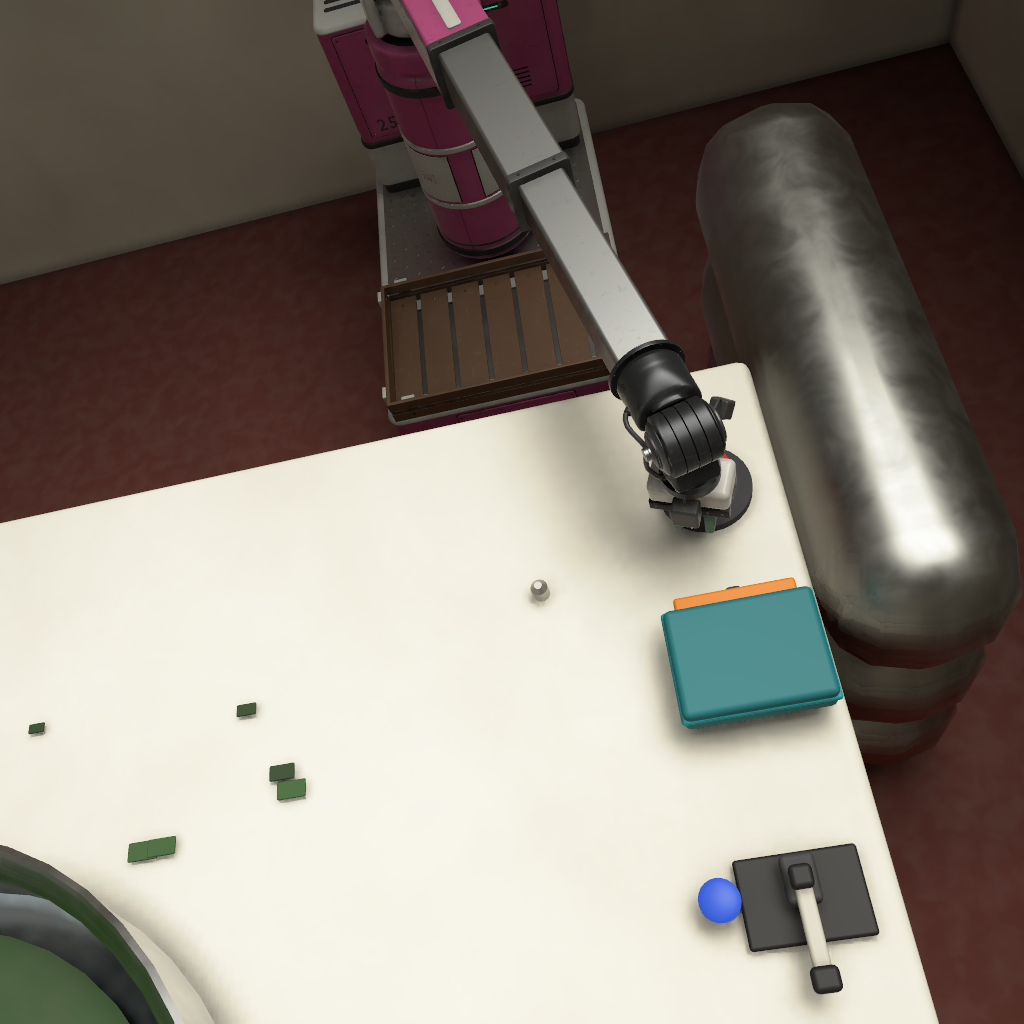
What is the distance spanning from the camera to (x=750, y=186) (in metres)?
1.455

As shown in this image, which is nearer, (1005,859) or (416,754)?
(416,754)

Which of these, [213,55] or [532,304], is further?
[213,55]

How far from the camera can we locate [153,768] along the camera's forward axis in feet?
4.108

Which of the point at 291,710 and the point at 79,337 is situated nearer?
the point at 291,710

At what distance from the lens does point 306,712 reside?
1243mm

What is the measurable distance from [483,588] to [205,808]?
1.440ft

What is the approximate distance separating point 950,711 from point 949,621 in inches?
20.48

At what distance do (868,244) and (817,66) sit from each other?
58.60 inches

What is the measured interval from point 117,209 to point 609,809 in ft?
7.708

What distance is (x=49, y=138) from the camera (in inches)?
99.07

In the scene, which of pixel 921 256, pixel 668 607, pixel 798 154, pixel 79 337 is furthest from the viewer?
pixel 79 337

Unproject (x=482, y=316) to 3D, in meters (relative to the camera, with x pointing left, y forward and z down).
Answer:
(0.064, 2.120, -0.424)

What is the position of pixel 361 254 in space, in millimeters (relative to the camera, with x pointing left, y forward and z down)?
(408, 2652, -699)

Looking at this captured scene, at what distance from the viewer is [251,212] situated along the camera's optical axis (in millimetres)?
2791

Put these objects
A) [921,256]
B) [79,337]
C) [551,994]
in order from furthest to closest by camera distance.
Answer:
1. [79,337]
2. [921,256]
3. [551,994]

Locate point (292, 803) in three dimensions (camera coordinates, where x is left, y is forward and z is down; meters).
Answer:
(0.267, 1.189, 0.355)

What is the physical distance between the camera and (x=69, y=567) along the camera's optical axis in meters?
1.437

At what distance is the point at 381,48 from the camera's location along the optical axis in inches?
69.30

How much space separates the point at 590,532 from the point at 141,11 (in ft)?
5.934

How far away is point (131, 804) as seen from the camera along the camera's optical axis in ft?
4.051

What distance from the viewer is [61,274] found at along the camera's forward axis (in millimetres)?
2886

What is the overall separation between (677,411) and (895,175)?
5.590ft
